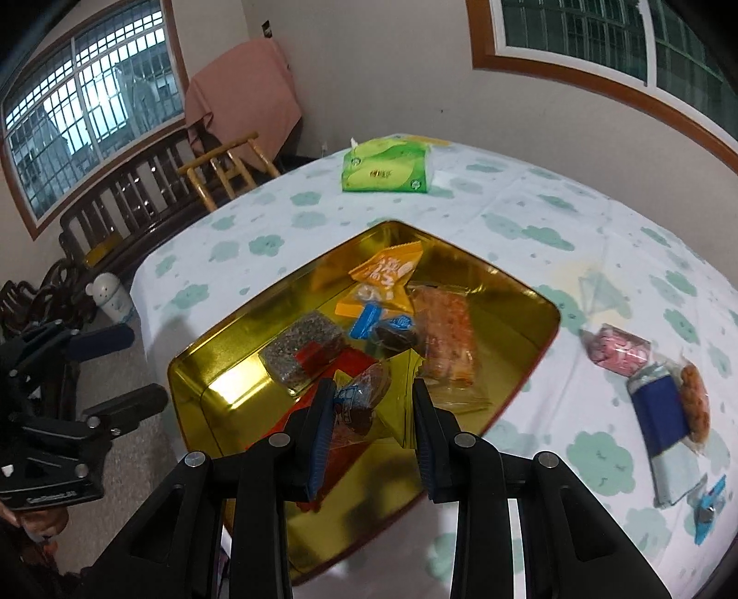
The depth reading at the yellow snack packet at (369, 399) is 10 centimeters.
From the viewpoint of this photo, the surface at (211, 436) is 18 centimeters away.
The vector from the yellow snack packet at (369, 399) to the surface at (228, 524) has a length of 10 centimeters.
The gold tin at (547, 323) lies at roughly 17 centimeters from the camera.
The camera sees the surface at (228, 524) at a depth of 10 centimeters.
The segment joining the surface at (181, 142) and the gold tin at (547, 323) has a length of 288 centimeters.
